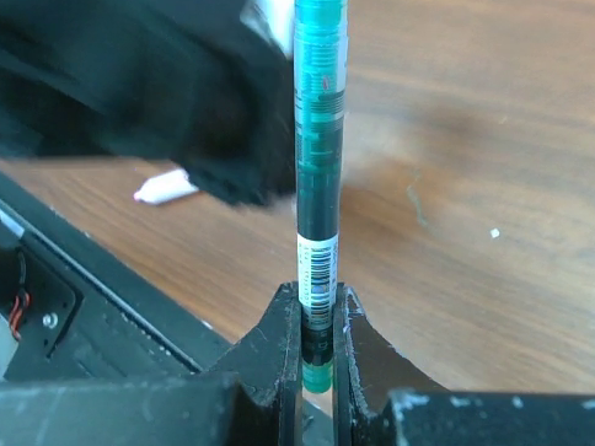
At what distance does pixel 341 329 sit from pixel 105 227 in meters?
0.42

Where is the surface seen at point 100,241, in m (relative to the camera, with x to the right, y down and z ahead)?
(-0.191, 0.018, 0.478)

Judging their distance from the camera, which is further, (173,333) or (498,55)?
(173,333)

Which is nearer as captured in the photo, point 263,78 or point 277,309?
point 277,309

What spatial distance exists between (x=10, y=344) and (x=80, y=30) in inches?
18.25

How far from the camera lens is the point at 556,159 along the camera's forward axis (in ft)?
0.97

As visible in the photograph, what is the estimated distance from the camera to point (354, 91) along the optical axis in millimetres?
380

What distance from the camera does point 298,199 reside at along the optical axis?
10.8 centimetres

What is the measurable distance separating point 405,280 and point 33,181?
439mm

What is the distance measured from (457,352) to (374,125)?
17.4 centimetres

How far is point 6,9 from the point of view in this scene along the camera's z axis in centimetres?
13.5

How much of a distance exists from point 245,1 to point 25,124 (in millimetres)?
88

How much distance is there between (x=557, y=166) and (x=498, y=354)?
12.4cm

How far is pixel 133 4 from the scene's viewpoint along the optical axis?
13.0cm

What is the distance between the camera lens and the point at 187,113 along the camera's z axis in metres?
0.20

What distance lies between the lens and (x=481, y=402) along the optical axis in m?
0.03

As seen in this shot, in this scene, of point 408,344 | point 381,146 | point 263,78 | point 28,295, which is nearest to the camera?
point 263,78

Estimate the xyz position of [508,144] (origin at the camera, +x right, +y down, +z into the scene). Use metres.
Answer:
(0.140, -0.052, 0.314)

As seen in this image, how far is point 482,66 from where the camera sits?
1.097 feet

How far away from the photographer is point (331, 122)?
0.10 m

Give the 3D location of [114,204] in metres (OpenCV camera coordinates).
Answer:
(-0.177, -0.018, 0.480)

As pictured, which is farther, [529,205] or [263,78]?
[529,205]

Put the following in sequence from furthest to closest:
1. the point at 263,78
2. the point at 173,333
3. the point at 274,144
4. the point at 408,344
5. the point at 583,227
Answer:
1. the point at 173,333
2. the point at 408,344
3. the point at 583,227
4. the point at 274,144
5. the point at 263,78
